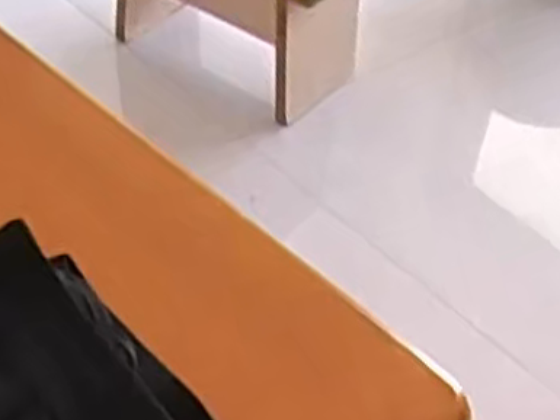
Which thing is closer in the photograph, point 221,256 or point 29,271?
point 29,271

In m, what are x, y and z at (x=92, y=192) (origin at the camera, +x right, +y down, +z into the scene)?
(-0.116, -0.011, 0.638)

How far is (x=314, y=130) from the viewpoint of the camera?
4.693ft

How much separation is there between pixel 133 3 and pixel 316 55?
316mm

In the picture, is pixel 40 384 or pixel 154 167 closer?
pixel 40 384

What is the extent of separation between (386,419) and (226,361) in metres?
0.092

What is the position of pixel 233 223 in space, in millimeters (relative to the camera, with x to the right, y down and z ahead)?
(-29, 8, 633)

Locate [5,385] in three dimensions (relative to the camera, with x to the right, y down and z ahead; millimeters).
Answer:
(-138, 88, 513)

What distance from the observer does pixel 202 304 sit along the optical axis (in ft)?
1.937

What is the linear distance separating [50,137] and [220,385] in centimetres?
21.4

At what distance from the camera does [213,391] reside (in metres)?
0.553

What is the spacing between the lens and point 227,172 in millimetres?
1280

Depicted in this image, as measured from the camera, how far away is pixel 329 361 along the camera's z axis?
1.889 ft

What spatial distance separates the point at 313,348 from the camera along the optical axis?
58.0 centimetres

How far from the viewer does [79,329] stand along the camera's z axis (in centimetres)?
53.0

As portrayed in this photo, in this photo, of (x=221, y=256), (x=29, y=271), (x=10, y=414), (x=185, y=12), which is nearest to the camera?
(x=10, y=414)

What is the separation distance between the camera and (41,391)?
0.511m

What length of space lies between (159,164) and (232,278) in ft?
0.342

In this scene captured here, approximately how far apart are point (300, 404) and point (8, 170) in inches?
9.47

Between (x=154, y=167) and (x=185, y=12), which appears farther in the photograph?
(x=185, y=12)

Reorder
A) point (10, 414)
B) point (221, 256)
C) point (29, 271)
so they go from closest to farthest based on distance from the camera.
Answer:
point (10, 414), point (29, 271), point (221, 256)

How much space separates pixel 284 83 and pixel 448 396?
0.824 m

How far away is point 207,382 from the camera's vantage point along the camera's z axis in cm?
55.7
